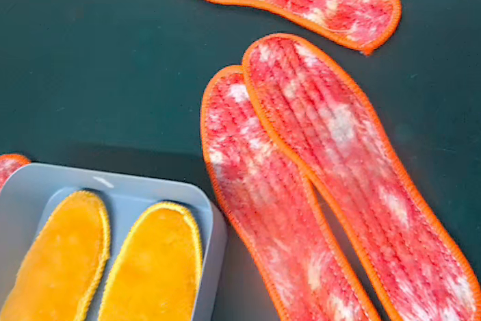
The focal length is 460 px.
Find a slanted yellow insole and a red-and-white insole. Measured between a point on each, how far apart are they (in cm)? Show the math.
Slanted yellow insole: pixel (58, 279), depth ≈ 34.8 cm
Red-and-white insole: pixel (318, 113), depth ≈ 34.8 cm
Gap across the image ≈ 22.9 cm
Depth gap = 34.8 - 34.8 = 0.0 cm
Straight-line distance = √(gap across the image² + depth gap²) = √(22.9² + 0.0²) = 22.9 cm
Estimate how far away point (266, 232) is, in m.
0.325
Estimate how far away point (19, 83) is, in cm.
45.4
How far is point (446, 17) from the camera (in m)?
0.358
